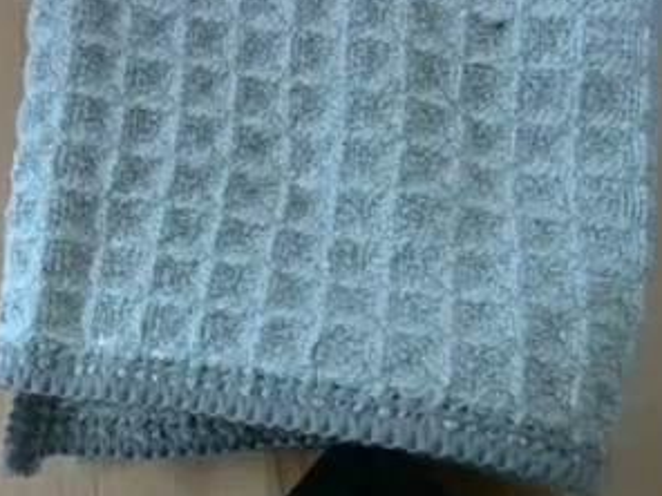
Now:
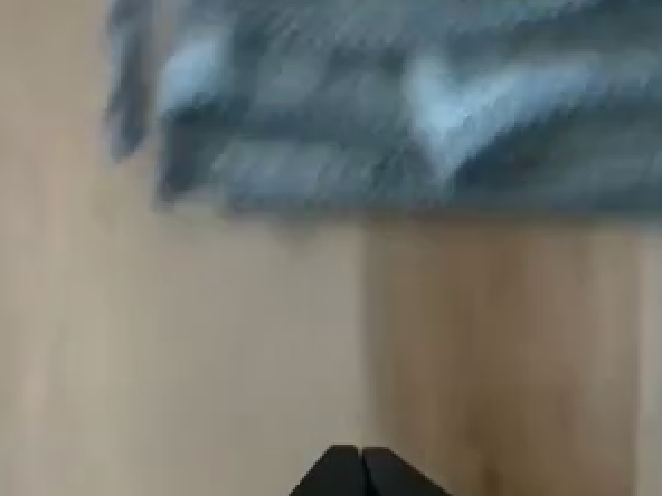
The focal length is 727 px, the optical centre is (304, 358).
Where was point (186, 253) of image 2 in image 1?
hidden
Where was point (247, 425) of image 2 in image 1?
out of view
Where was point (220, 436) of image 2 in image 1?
out of view
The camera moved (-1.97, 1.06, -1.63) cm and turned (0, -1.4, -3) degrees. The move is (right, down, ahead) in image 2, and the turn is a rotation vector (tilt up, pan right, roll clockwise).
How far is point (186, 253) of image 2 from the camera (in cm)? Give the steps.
Match in image 1: hidden, so can't triangulate
Depth ~ 12.8 cm
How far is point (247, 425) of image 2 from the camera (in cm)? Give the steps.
Match in image 1: out of view, so can't triangulate
Depth ~ 12.7 cm
